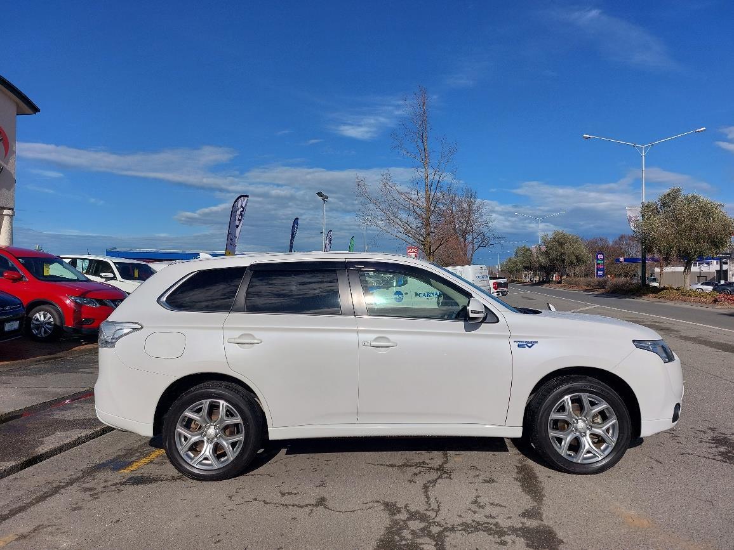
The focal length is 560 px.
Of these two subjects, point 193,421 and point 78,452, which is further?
point 78,452

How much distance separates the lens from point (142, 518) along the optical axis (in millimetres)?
3811

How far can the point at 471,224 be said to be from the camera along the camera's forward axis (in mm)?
41375

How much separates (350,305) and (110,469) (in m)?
2.50

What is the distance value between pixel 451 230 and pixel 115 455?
1149 inches

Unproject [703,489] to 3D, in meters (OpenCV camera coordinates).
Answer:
(2.52, 1.61, 4.19)

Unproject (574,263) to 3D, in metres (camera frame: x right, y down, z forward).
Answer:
(25.78, -1.42, 69.56)

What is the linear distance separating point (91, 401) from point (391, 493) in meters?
4.48

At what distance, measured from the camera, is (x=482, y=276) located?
87.4 ft

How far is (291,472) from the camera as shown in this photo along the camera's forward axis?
4613mm

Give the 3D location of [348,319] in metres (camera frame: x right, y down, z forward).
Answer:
(-0.15, 0.35, 4.45)

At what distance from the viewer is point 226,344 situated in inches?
172

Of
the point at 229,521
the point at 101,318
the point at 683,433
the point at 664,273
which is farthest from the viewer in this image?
the point at 664,273

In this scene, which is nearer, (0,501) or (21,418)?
(0,501)

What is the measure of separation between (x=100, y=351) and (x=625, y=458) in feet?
15.0

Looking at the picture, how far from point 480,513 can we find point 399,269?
77.3 inches

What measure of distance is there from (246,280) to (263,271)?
152mm

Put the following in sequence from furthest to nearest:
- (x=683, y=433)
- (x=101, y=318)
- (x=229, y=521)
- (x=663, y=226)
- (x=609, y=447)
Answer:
1. (x=663, y=226)
2. (x=101, y=318)
3. (x=683, y=433)
4. (x=609, y=447)
5. (x=229, y=521)

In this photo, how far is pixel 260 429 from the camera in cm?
440

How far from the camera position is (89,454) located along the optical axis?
17.0ft

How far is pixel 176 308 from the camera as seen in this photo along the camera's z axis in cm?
457

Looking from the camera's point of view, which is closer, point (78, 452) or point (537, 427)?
point (537, 427)

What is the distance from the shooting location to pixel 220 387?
4.37 meters
